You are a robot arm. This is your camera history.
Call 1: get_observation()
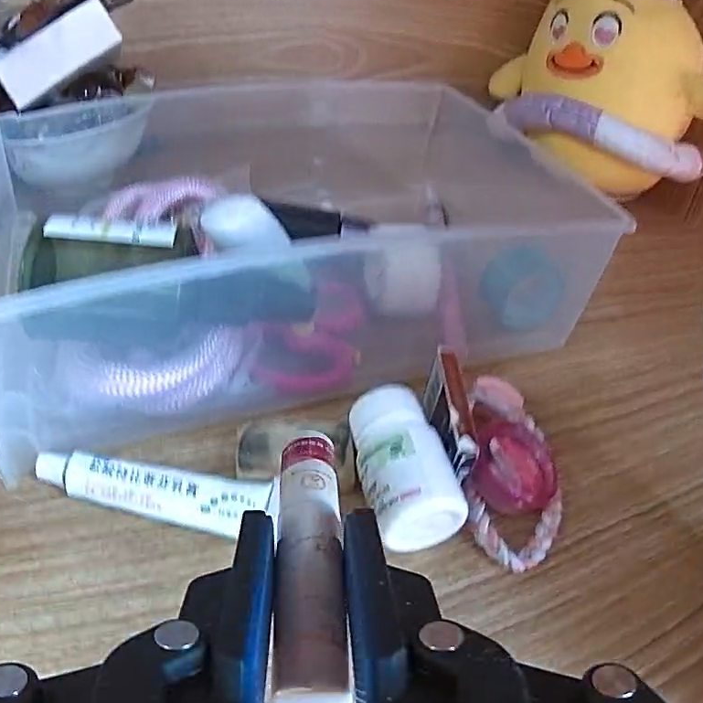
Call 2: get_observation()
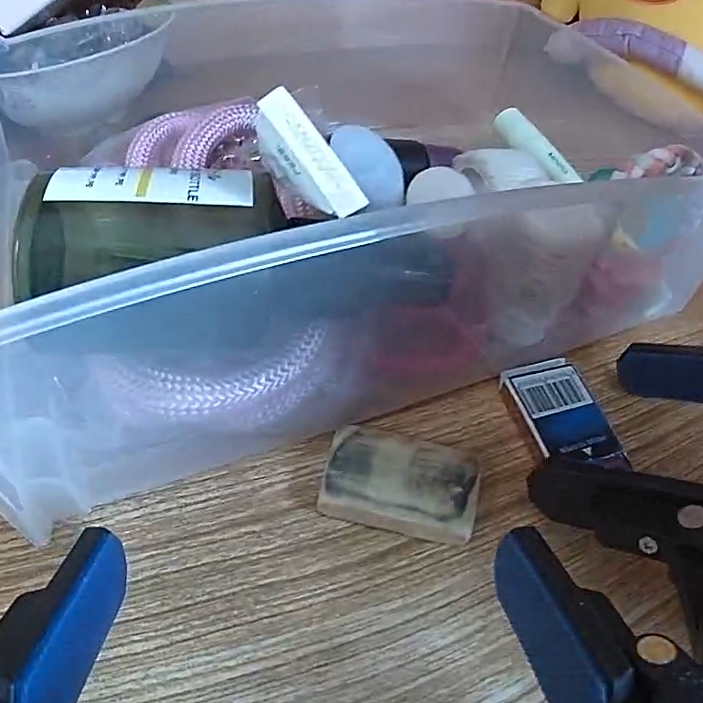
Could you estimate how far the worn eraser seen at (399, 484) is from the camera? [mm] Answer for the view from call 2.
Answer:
About 136 millimetres.
